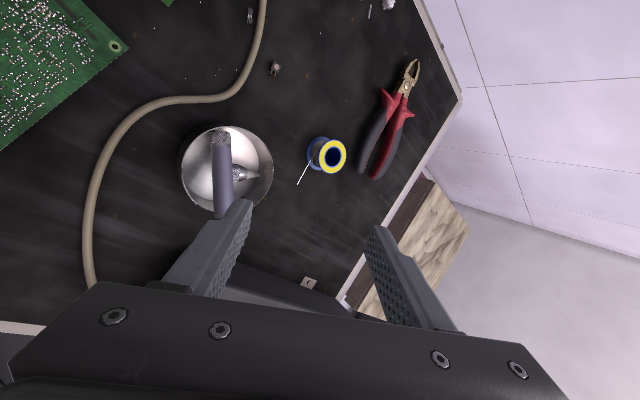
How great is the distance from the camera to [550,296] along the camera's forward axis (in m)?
1.364

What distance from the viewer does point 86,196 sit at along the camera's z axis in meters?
0.195

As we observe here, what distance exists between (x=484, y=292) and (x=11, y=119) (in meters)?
1.955

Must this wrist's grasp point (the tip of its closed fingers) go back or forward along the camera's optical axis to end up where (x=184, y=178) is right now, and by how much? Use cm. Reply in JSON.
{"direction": "forward", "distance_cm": 7.6}

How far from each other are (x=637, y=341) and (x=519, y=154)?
3.268 ft

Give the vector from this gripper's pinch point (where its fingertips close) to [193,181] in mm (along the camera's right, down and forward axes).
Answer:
(-111, -33, 81)

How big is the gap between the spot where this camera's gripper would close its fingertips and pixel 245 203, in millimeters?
41

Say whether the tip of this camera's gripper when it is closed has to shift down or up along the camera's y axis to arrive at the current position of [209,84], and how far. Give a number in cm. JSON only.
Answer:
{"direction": "up", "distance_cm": 11.6}

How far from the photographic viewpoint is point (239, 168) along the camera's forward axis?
0.768 ft

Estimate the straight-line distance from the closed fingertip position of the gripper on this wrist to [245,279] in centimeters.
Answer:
13.1

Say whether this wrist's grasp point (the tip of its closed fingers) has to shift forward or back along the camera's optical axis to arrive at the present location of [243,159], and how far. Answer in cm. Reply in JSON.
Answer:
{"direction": "forward", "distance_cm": 9.9}

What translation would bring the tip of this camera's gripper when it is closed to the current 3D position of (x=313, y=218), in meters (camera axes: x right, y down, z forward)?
(-0.003, 0.007, 0.170)

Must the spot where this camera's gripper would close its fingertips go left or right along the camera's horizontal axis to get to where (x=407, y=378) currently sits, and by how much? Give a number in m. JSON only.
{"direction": "right", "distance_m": 0.024}

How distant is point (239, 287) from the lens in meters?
0.224

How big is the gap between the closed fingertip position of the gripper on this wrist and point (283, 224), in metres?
0.153

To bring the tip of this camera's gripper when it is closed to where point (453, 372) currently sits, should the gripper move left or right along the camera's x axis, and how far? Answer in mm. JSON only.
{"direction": "right", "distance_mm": 35}

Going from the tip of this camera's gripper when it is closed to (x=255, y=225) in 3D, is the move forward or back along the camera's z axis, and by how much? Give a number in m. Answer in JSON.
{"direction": "forward", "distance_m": 0.129}

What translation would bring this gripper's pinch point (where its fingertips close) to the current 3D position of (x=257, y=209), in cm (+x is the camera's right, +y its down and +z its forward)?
(-6.3, -0.6, 12.4)

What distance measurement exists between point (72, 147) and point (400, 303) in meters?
0.240

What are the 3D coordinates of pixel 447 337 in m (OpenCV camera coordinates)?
(0.033, 0.036, 0.066)
